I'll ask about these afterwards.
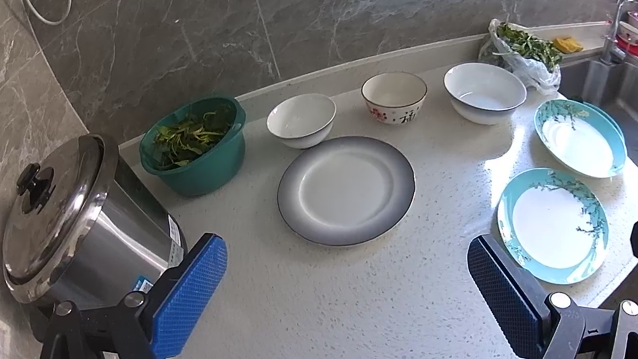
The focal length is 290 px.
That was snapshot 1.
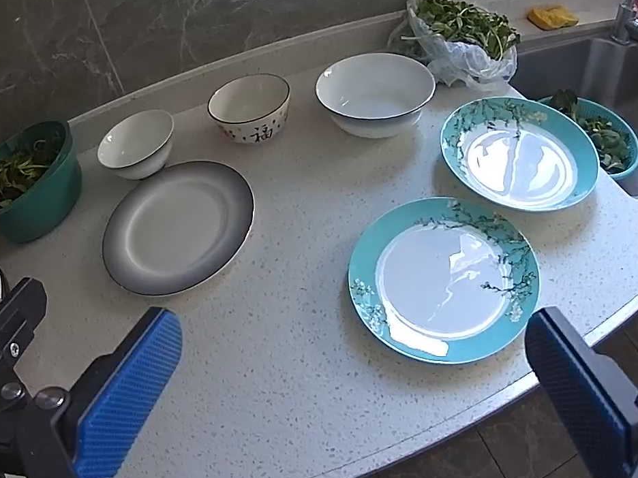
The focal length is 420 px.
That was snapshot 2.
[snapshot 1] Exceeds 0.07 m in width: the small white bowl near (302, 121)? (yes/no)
yes
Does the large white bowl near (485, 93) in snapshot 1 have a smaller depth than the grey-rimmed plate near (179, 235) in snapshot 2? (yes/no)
no
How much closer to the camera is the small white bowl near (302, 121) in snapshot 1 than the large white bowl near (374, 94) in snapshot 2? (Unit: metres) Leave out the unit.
0.086
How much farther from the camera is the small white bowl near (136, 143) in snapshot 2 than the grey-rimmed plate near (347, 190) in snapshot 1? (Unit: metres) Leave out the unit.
0.127
